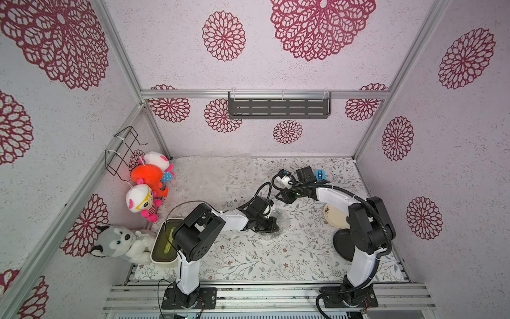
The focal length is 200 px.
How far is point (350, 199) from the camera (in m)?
0.574
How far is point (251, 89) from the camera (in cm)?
94.5
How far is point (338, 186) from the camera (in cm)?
110.6
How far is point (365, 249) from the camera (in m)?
0.519
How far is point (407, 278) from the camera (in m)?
0.830
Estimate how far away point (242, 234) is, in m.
0.927
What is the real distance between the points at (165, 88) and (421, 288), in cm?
140.7
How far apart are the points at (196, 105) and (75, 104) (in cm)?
49.0
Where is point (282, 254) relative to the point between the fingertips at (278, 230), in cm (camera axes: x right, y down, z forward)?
0.8, 8.9, -5.6
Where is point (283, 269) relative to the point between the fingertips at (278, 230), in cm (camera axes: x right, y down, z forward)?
0.8, 13.7, -9.6
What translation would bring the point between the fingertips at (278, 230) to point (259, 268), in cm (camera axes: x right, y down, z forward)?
-9.4, 13.5, -9.2
